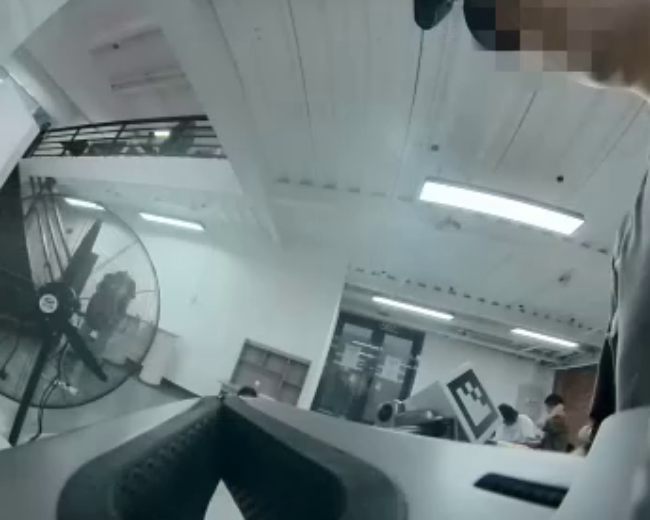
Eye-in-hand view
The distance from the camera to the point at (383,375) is 5.19 metres.
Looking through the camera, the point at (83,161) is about 2.92 metres away.
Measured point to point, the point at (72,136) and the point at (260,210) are 3.99 metres apart.
